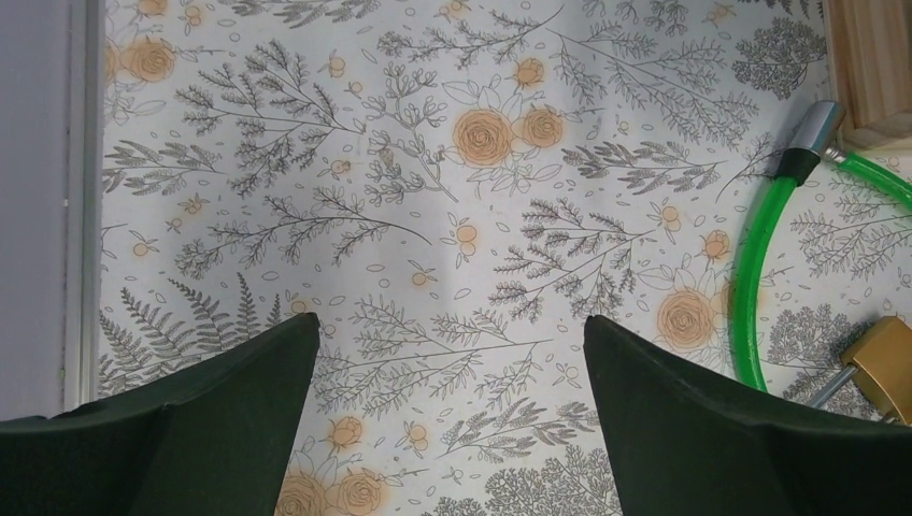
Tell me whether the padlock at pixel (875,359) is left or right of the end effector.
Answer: right
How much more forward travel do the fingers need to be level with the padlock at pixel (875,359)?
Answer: 61 mm
